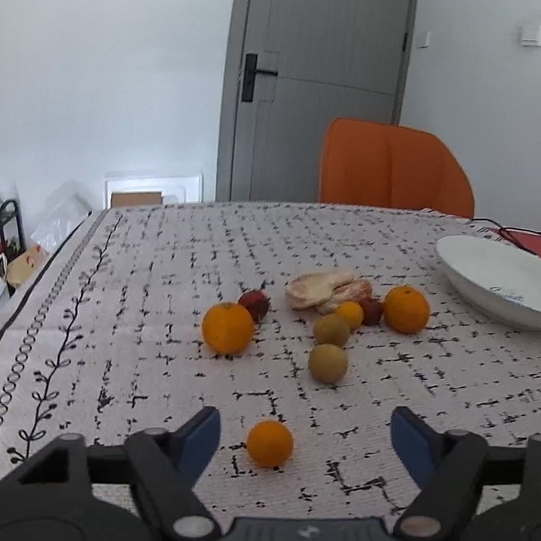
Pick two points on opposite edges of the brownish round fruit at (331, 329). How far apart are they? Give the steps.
Physical span ≈ 2.9 cm
Endpoints: (313, 327), (350, 332)
Apparent span = √((350 − 313)² + (332 − 327)²) = 37 px
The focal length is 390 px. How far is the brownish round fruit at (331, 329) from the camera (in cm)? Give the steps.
Distance = focal length × physical span ÷ apparent span = 390 × 2.9 ÷ 37 = 30.6 cm
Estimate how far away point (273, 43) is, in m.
1.41
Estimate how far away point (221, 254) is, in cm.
41.6
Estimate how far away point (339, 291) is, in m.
0.34
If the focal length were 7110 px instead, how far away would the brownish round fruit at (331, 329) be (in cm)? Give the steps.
Distance = focal length × physical span ÷ apparent span = 7110 × 2.9 ÷ 37 = 557.3 cm
